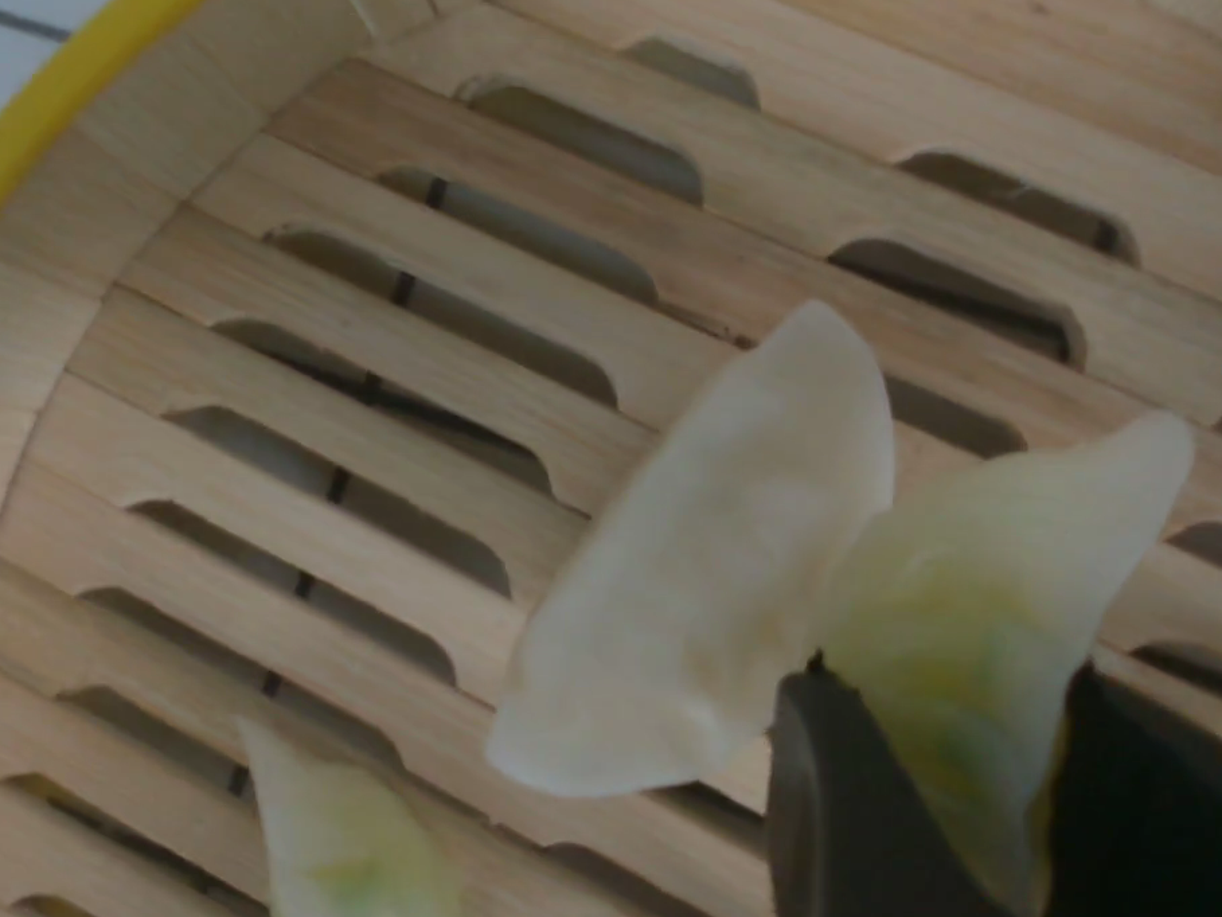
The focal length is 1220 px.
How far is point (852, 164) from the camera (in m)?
0.153
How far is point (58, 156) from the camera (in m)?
0.139
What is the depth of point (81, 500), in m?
0.168
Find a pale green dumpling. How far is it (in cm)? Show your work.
Pixel: (360, 871)
Edges: (265, 842), (415, 815)
Size in pixels = √((415 - 265)² + (842 - 815)²) = 152 px
Actual size ≈ 1.9 cm
Distance from the camera = focal length × actual size / size in pixels = 1220 × 1.9 / 152 = 15.2 cm
